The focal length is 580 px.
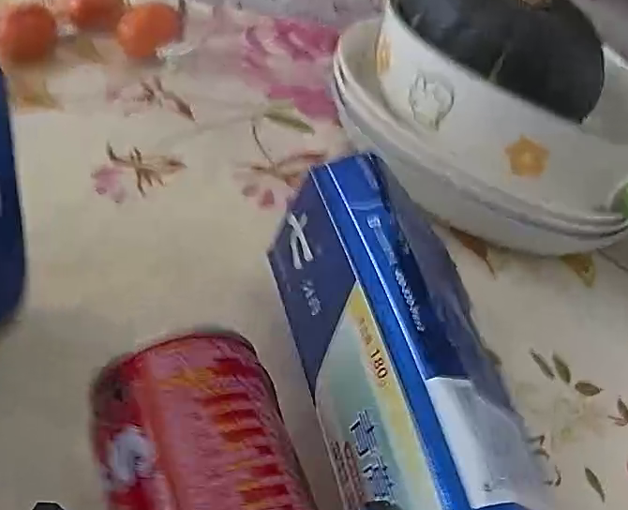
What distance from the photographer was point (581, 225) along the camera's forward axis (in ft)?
0.753

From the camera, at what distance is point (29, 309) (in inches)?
7.38

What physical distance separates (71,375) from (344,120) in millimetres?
179

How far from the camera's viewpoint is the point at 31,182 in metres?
0.237

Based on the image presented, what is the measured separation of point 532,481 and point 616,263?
21.2 cm

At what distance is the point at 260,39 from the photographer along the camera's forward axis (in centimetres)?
37.3

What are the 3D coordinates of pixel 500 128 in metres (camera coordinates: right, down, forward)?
(0.074, -0.052, 0.219)

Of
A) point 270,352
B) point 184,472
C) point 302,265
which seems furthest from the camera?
point 270,352

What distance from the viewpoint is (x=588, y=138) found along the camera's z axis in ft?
0.693

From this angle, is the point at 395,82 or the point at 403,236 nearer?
the point at 403,236

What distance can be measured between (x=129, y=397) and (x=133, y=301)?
8.1cm

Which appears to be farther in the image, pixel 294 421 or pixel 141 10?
pixel 141 10

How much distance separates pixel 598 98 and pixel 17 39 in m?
0.322

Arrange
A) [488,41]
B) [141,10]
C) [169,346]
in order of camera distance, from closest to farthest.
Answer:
[169,346] < [488,41] < [141,10]

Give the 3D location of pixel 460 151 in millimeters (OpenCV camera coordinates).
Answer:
(61, -44, 231)

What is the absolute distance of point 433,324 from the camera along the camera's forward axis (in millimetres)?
124

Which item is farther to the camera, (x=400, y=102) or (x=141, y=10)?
(x=141, y=10)

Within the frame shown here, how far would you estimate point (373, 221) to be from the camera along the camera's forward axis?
144 mm

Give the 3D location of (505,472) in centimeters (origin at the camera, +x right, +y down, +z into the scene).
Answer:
(3.8, 4.0, 10.1)

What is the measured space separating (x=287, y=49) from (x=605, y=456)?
0.992 ft

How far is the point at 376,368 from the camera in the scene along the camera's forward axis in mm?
124

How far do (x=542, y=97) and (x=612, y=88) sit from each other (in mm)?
82

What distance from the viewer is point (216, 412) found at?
121 millimetres
